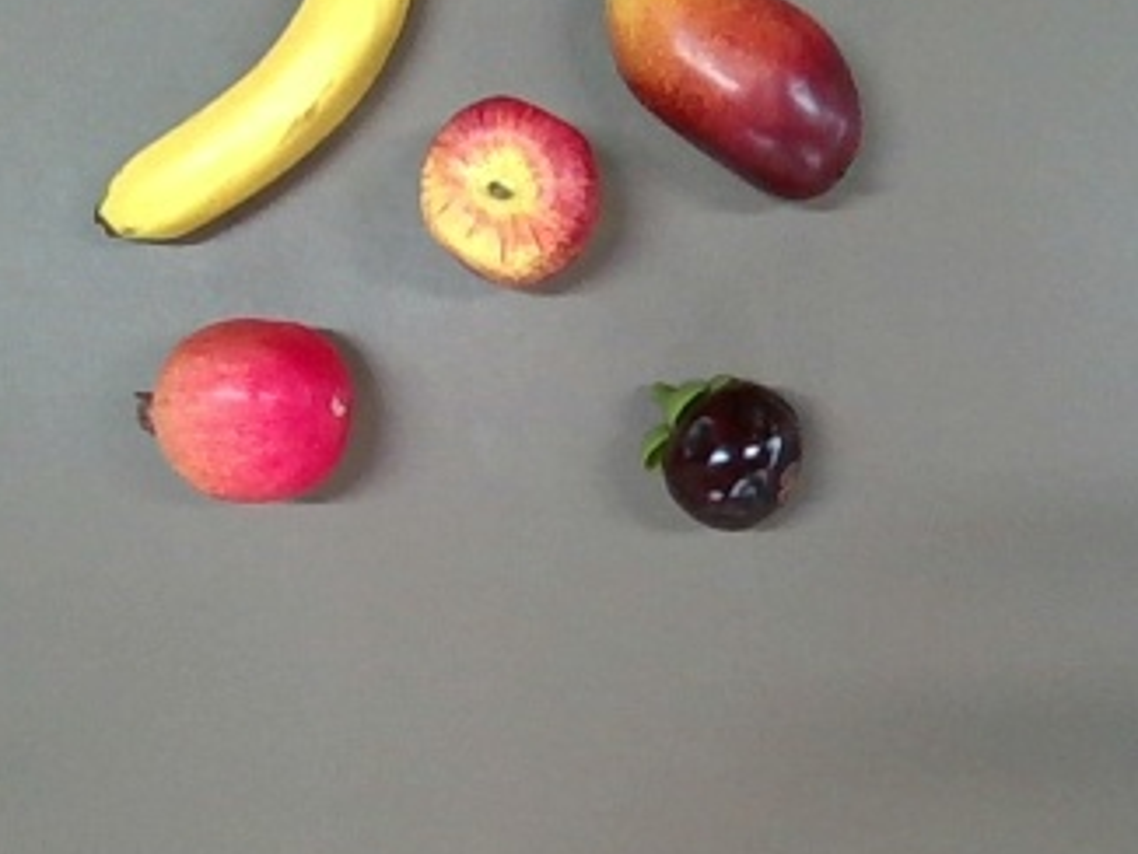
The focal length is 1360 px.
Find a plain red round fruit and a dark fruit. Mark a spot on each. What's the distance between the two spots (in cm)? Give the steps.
Plain red round fruit: at (246, 411), depth: about 53.0 cm
Dark fruit: at (730, 439), depth: about 54.2 cm
Offset in the image plane: about 19.0 cm
Depth offset = 54.2 - 53.0 = 1.2 cm
Total distance = sqrt(offset in the image plane^2 + depth offset^2) = sqrt(19.0^2 + 1.2^2) = 19.0 cm
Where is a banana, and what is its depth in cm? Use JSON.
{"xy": [225, 155], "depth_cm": 54.6}
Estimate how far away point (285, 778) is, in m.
0.622
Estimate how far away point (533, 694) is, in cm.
61.2
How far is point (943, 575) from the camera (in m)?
0.598
